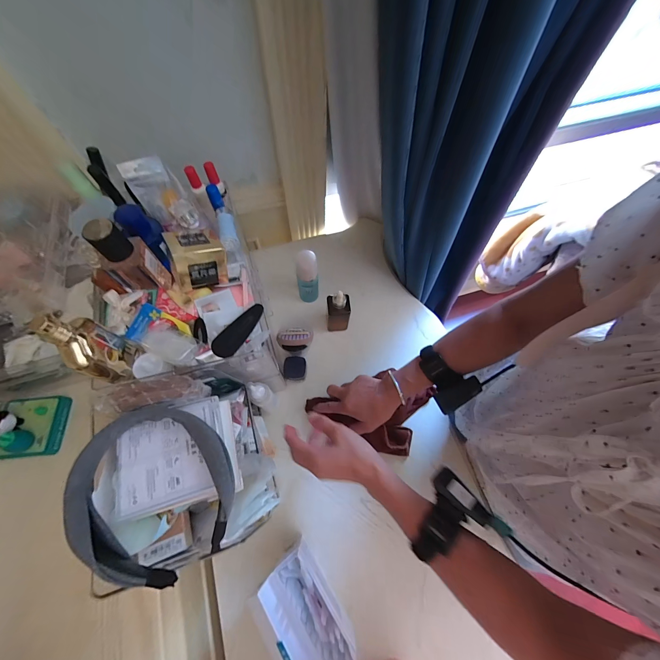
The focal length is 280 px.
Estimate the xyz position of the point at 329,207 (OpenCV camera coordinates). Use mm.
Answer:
(-1, -357, 826)

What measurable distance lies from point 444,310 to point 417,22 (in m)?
0.693

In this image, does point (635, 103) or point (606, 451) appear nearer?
point (606, 451)

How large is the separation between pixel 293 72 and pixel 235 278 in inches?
13.77

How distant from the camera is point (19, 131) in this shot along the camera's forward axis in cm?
40.3

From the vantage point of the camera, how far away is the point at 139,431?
0.305 metres

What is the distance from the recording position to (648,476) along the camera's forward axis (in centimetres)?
17.3

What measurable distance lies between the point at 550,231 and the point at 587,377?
21.80 inches

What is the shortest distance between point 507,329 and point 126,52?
2.325ft

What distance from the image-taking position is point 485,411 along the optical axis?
1.456 feet

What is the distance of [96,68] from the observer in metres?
0.463

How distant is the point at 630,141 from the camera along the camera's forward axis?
40.80 inches

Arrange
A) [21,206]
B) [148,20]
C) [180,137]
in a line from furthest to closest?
[180,137] → [21,206] → [148,20]

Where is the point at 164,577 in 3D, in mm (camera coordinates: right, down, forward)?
(-147, 219, 251)

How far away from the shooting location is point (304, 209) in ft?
2.267

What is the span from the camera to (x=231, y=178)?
621mm

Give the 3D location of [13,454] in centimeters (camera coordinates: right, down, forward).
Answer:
(-45.0, 17.7, 40.2)

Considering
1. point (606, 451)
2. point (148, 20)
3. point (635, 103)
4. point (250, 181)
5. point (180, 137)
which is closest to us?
point (606, 451)

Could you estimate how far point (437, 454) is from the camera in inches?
20.81

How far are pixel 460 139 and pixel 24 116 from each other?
628 mm

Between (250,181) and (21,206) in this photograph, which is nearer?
(21,206)

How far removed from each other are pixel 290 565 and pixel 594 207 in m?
1.675

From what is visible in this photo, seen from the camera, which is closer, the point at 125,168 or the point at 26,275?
the point at 125,168
